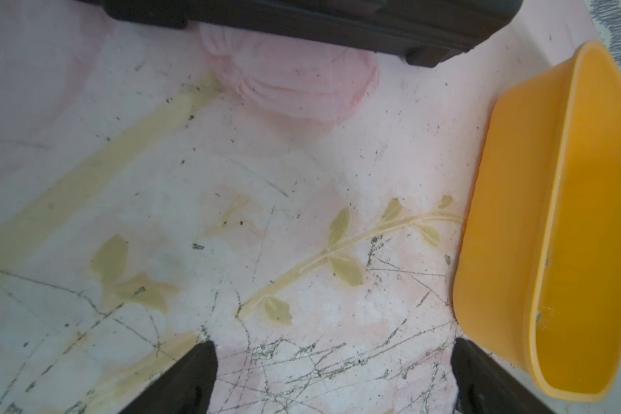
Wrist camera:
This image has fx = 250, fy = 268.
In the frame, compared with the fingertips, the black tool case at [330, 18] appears higher.
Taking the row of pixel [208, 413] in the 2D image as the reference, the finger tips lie above it.
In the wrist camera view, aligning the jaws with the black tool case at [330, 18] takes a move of 0.2 cm left and 11.2 cm up.
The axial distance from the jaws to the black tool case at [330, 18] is 8.6 cm.
